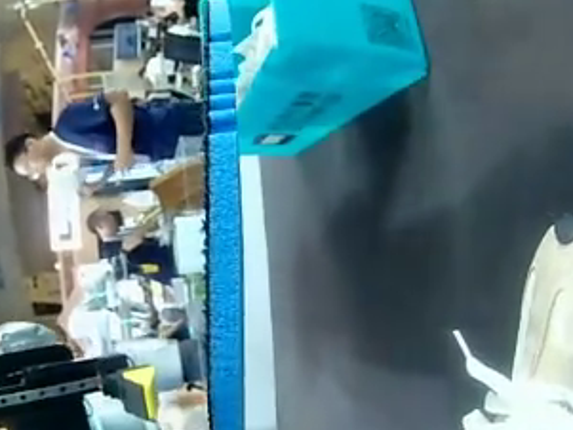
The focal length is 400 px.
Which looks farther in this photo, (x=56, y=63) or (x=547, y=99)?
(x=56, y=63)

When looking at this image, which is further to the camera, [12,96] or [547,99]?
[12,96]

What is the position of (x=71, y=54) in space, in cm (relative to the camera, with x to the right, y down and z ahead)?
(-322.1, -272.5, 534.0)

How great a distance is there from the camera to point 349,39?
305mm

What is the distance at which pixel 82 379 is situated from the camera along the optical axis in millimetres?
232

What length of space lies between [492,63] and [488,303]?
0.18m

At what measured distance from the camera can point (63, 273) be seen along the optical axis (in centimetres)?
579.3

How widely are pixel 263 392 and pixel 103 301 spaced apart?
0.82 m

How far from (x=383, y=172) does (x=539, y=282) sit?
0.26 metres

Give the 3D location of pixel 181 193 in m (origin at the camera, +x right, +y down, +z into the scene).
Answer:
(-0.387, -0.089, 1.466)

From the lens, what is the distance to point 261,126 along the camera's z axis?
49.1 centimetres

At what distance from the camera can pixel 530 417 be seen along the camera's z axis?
0.13 meters

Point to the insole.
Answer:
(223,210)

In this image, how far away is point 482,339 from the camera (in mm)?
283

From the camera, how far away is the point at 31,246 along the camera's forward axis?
5803mm

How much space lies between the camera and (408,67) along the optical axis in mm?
331

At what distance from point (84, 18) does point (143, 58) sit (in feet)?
4.04

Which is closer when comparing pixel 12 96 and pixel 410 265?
pixel 410 265
